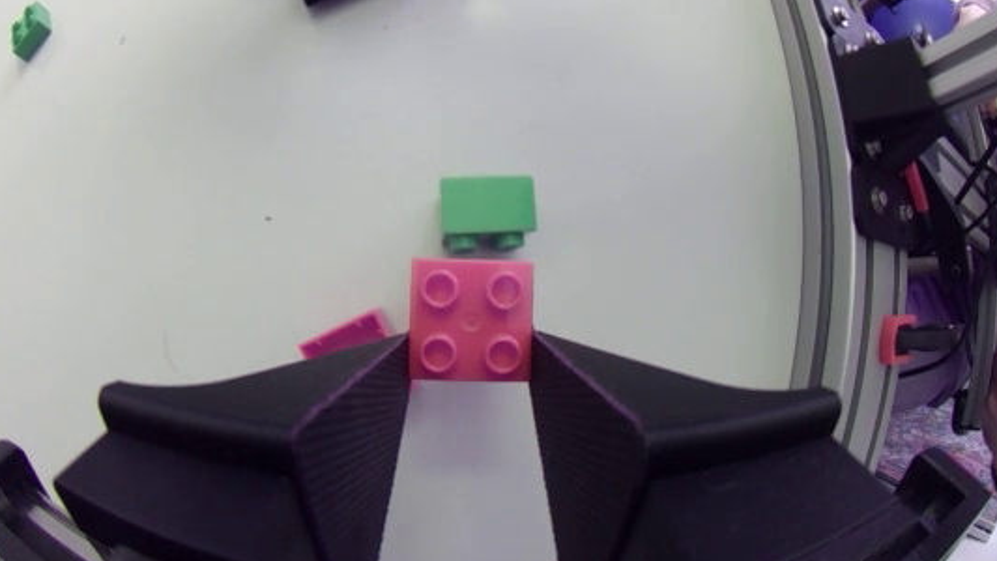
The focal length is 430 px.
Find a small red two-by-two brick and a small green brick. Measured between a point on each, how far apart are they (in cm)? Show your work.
Small red two-by-two brick: pixel (472, 320), depth ≈ 10.5 cm
Small green brick: pixel (487, 212), depth ≈ 13.9 cm
Difference across the image ≈ 2.9 cm
Depth difference = 13.9 - 10.5 = 3.4 cm
Total distance = sqrt(difference across the image^2 + depth difference^2) = sqrt(2.9^2 + 3.4^2) = 4.5 cm
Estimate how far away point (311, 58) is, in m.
0.17
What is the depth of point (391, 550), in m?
0.15
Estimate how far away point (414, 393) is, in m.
0.16
